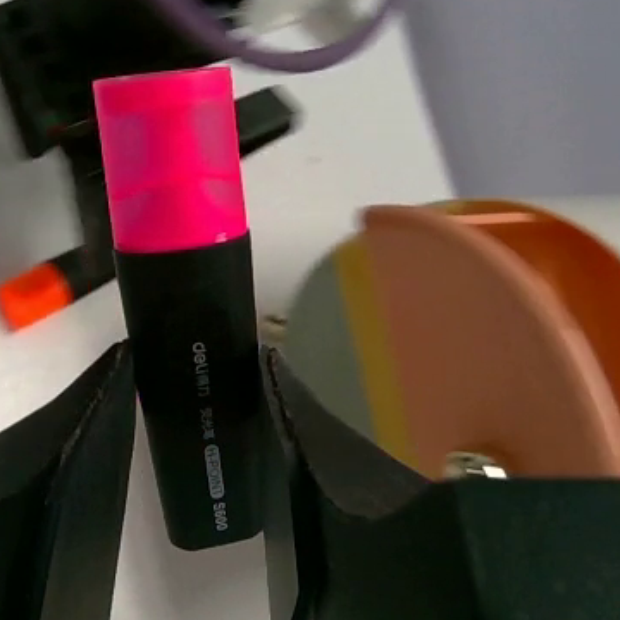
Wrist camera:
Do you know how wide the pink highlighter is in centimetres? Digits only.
2.6

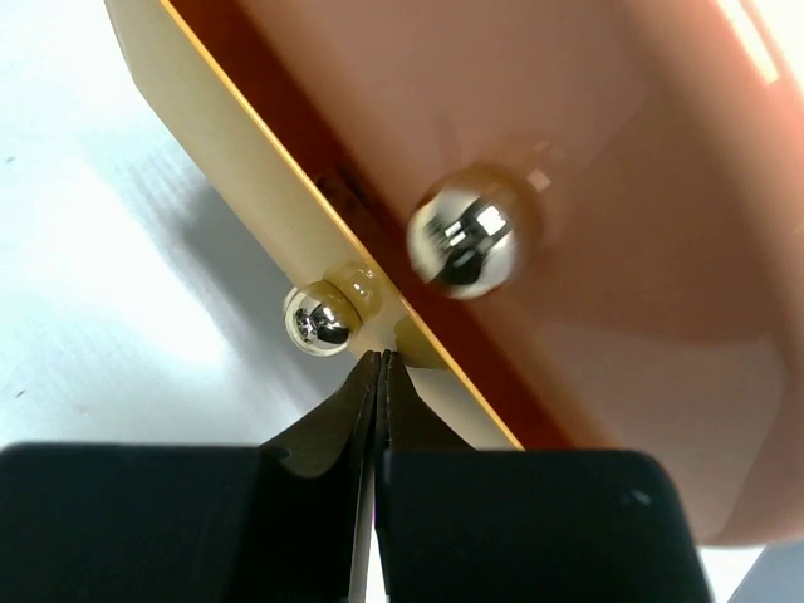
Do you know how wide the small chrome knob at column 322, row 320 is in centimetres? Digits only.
2.3

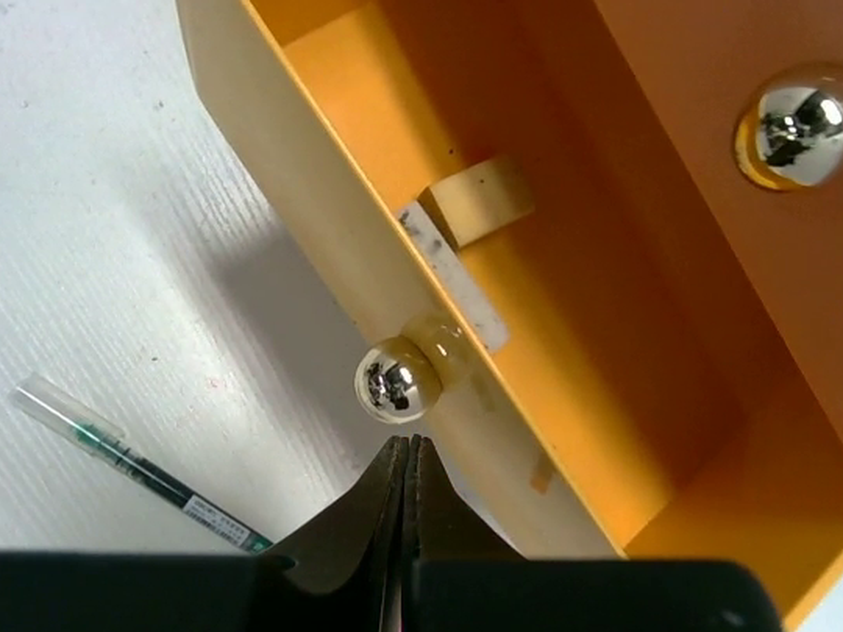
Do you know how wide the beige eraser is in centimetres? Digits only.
2.1

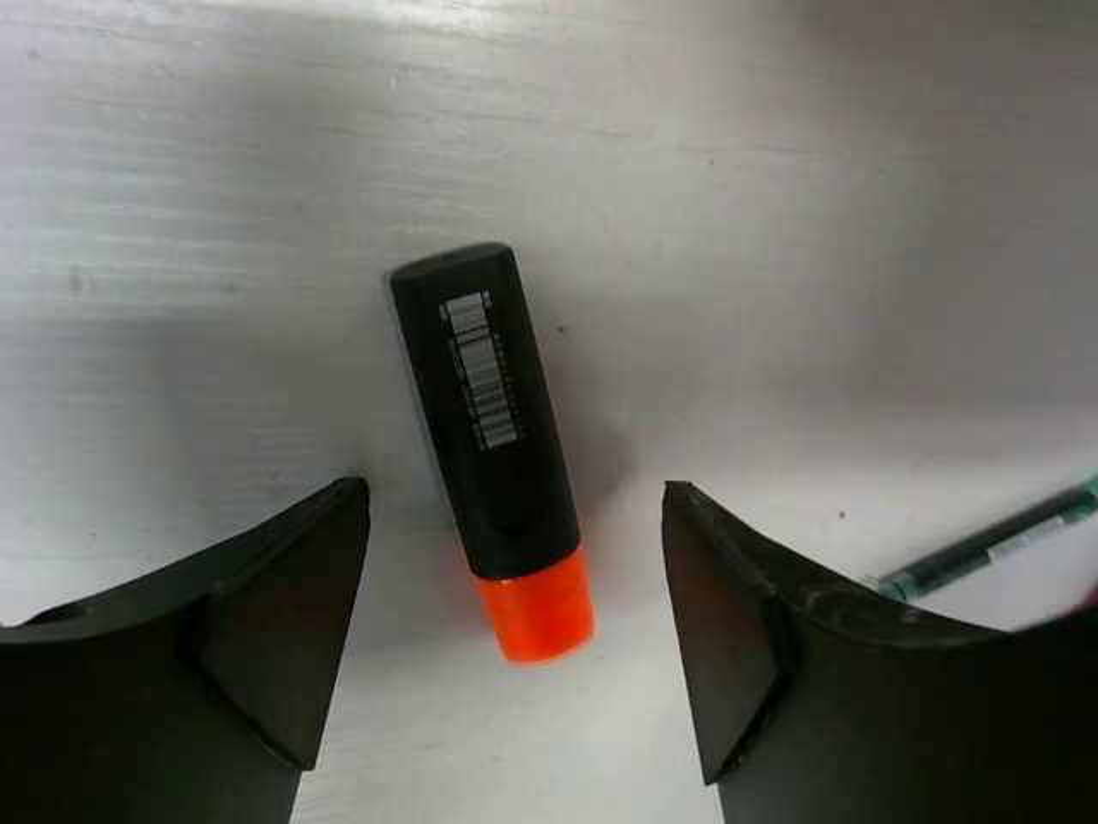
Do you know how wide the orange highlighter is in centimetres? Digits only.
2.6

